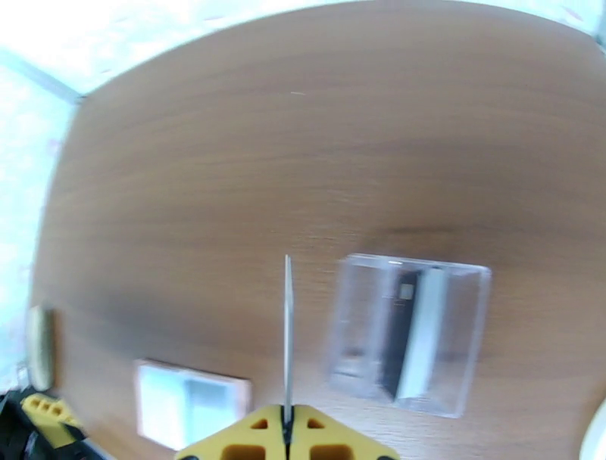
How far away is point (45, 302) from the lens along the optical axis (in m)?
0.468

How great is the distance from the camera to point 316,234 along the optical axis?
0.296 meters

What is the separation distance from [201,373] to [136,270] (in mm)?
161

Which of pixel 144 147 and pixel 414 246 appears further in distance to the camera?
pixel 144 147

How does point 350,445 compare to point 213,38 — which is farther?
point 213,38

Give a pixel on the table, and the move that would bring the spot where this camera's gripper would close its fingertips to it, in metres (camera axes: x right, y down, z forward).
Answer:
(228, 166), offset (-0.079, -0.145, 0.258)

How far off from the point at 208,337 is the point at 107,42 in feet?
1.985

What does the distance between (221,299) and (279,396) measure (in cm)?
11.3

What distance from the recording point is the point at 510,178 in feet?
0.780

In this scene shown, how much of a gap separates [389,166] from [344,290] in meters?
0.122

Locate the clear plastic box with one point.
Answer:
(410,345)

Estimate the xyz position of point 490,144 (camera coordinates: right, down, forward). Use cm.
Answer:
(18.8, -10.4, 24.9)

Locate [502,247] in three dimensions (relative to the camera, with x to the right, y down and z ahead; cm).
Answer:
(17.9, -0.4, 23.2)

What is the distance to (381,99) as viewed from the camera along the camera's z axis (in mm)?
298

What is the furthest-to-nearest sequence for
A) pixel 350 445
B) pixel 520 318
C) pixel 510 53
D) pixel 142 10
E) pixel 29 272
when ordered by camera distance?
pixel 29 272 > pixel 142 10 > pixel 510 53 > pixel 520 318 > pixel 350 445

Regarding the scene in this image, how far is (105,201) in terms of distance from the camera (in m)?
0.430

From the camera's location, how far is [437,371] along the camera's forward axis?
9.21 inches

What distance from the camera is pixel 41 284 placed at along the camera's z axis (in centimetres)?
48.7

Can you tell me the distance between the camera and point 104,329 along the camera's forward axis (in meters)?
0.382
